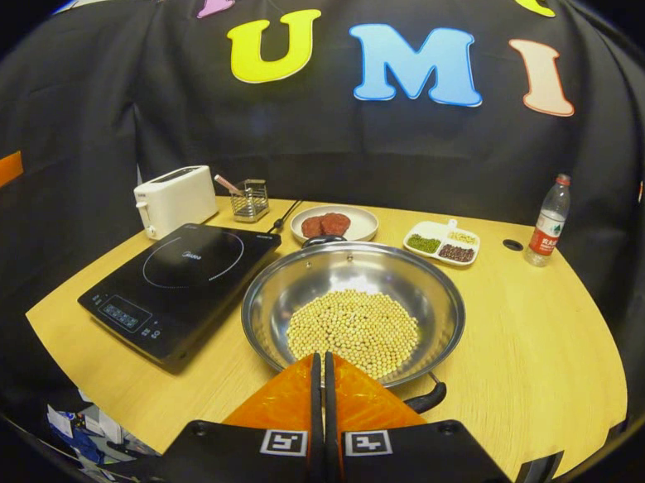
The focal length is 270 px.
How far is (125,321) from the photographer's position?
281mm

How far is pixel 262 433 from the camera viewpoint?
0.062 meters

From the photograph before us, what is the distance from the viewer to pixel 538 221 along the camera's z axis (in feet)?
1.425

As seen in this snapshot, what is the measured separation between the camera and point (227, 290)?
1.192 ft

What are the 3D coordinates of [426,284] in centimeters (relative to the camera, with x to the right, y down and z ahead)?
(15.2, 7.1, 36.0)

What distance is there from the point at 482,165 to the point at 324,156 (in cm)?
46.6

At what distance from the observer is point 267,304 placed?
34.5 centimetres

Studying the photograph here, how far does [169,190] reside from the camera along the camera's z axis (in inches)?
22.04

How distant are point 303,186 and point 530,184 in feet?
2.340

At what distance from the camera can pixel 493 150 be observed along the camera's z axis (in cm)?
58.9

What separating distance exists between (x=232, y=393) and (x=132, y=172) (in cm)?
114.8

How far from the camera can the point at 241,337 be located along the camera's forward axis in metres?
0.337

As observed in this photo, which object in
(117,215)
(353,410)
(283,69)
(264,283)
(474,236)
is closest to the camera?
(353,410)

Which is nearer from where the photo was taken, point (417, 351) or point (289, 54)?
point (417, 351)

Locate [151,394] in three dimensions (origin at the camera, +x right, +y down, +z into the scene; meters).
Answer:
(-0.218, 0.219, 0.230)

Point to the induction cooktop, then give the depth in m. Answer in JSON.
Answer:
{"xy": [180, 281], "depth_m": 0.376}

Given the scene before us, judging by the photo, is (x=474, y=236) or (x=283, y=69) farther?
(x=283, y=69)

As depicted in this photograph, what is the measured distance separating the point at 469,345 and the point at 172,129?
45.03 inches
